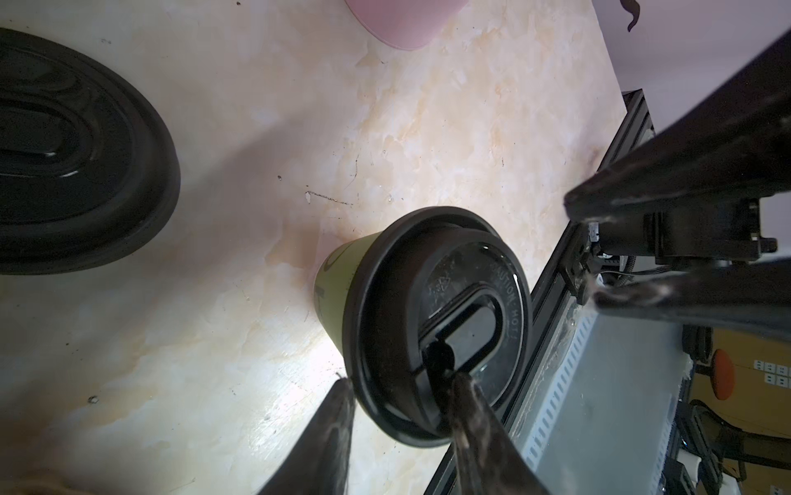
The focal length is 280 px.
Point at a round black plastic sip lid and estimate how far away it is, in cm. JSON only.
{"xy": [438, 317], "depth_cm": 9.4}
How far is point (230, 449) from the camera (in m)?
0.164
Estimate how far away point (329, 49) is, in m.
0.202
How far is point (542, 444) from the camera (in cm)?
31.9
